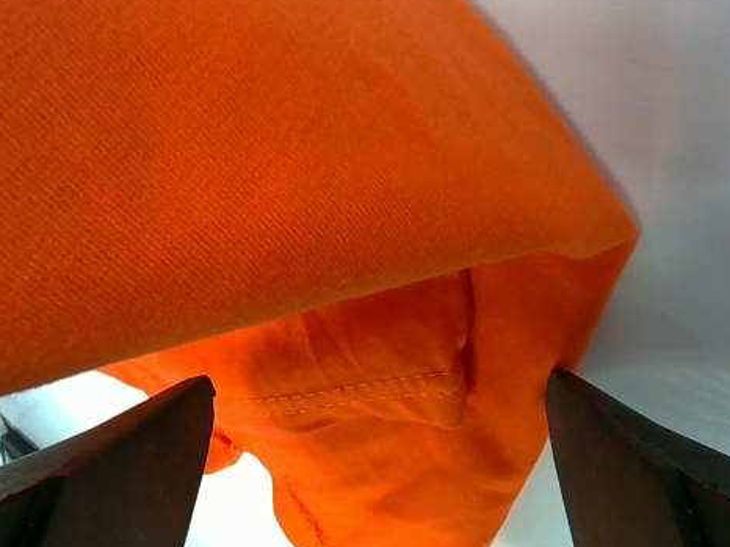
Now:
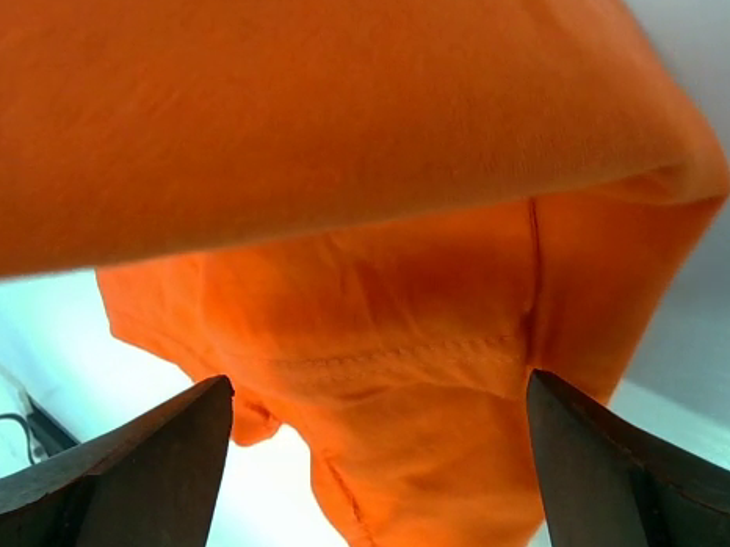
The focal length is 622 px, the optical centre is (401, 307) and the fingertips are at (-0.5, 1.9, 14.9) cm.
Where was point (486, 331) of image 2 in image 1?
[424, 367]
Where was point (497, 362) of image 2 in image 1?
[437, 395]
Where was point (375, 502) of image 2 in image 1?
[335, 525]
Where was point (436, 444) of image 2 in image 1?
[387, 470]
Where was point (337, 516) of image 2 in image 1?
[300, 539]
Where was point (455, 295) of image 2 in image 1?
[391, 335]
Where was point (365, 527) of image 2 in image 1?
out of view
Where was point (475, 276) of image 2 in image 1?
[409, 317]
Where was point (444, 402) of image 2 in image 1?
[390, 432]
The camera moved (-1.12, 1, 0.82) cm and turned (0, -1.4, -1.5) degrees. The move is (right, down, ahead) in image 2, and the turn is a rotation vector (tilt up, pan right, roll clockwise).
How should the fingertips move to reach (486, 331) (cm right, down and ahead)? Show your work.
Match in image 1: (424, 367)
Lens distortion: small
Corrected for the turn = (424, 367) rotated by (0, 1.4, 1.5) degrees = (438, 368)
Shift in x = 438 - 486 = -48 px
Pixels from centre = 438 - 401 = 37 px
Depth = (focal length * move right - pixels from centre * move ahead) / shift = (622 * (-1.12) - 37 * 0.82) / (-48) = (-696.64 - 30.34) / (-48) = -726.98 / (-48) = 15.1 cm
Right of the camera = (x - centre x) * depth / focal length = (486 - 401) * 15.1 / 622 = 2.1 cm
Down from the camera = (y - centre y) * depth / focal length = (331 - 307) * 15.1 / 622 = 0.6 cm
Offset = (right, down, depth) - fingertips = (2.1, 0.6, 15.1) - (-0.5, 1.9, 14.9) = (2.6, -1.3, 0.2) cm
Between the fingers? maybe
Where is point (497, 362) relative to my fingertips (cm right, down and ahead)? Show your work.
Match in image 1: (437, 395)
Lens distortion: small
Corrected for the turn = (437, 395) rotated by (0, 1.4, 1.5) degrees = (450, 396)
Shift in x = 450 - 497 = -47 px
Pixels from centre = 450 - 401 = 49 px
Depth = (focal length * move right - pixels from centre * move ahead) / shift = (622 * (-1.12) - 49 * 0.82) / (-47) = (-696.64 - 40.18) / (-47) = -736.82 / (-47) = 15.7 cm
Right of the camera = (x - centre x) * depth / focal length = (497 - 401) * 15.7 / 622 = 2.4 cm
Down from the camera = (y - centre y) * depth / focal length = (362 - 307) * 15.7 / 622 = 1.4 cm
Offset = (right, down, depth) - fingertips = (2.4, 1.4, 15.7) - (-0.5, 1.9, 14.9) = (2.9, -0.5, 0.8) cm
Between the fingers? maybe
